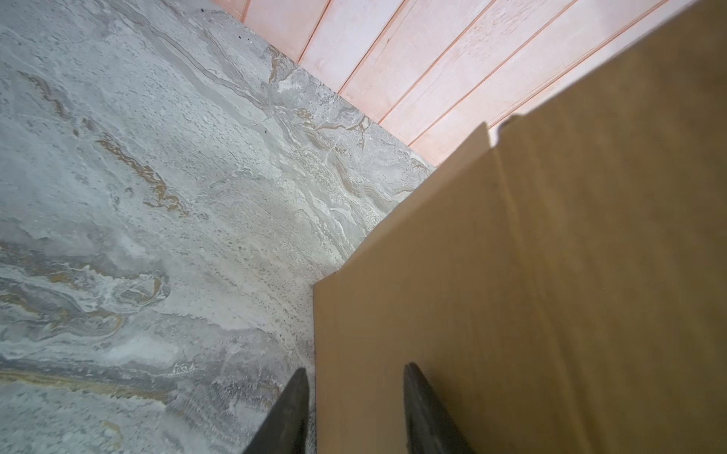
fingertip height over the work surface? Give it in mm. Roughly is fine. The drop is 133 mm.
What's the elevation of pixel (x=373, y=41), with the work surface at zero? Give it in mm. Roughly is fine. Its height is 76 mm.
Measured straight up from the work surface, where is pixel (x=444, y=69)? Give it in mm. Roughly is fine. Its height is 109 mm.
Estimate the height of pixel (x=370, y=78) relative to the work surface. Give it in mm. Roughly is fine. It's 41 mm up.
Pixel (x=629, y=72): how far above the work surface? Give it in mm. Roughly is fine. It's 225 mm up.
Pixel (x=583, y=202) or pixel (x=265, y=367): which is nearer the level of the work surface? Pixel (x=265, y=367) is lower.
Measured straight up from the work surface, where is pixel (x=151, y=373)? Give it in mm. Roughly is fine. Its height is 0 mm.
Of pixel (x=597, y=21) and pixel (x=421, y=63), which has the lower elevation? Pixel (x=421, y=63) is lower.
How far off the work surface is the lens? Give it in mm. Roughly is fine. It's 219 mm up.
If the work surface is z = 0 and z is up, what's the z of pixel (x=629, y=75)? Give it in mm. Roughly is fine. It's 225 mm up.
